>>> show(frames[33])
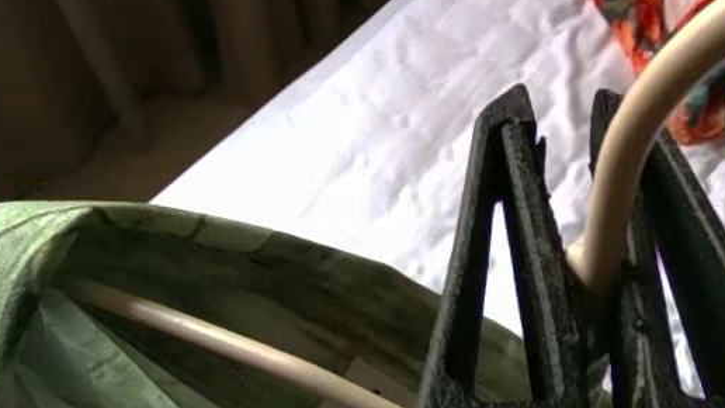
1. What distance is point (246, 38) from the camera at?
6.2 ft
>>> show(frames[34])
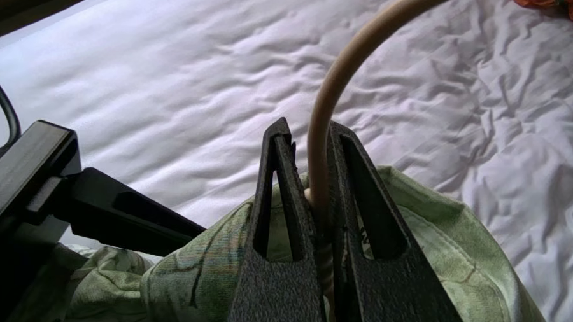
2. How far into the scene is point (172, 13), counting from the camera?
2.1 ft
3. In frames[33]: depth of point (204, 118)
7.0 ft
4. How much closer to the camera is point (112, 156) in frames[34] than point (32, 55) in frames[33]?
4.6 ft
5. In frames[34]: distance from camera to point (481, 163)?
2.0 ft
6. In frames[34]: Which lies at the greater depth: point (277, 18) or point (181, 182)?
Point (277, 18)
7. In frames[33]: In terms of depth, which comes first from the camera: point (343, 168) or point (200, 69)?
Point (343, 168)
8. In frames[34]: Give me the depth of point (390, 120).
2.0 ft
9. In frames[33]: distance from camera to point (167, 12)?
6.5 ft
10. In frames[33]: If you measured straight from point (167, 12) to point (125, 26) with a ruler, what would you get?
0.3 ft
